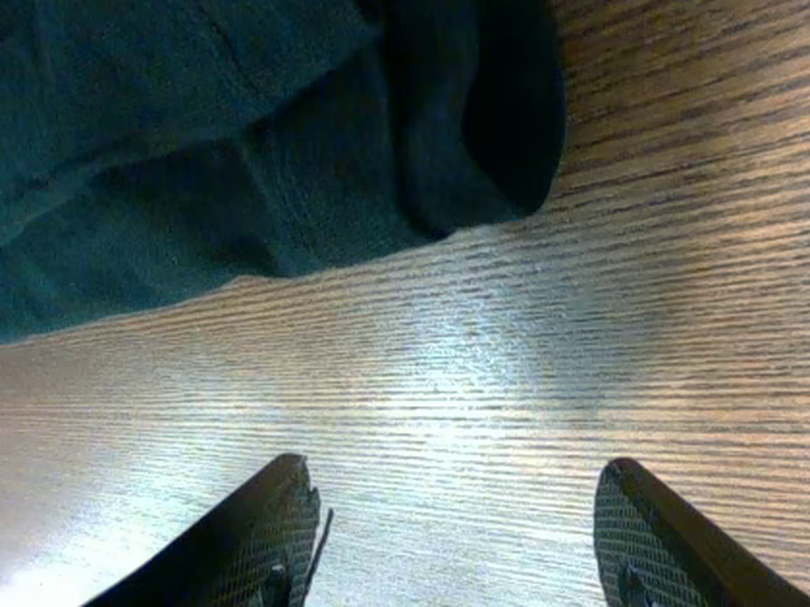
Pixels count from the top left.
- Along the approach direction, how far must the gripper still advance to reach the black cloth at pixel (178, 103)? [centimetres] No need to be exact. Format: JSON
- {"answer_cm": 2}
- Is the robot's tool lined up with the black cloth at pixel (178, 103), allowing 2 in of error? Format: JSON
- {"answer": false}
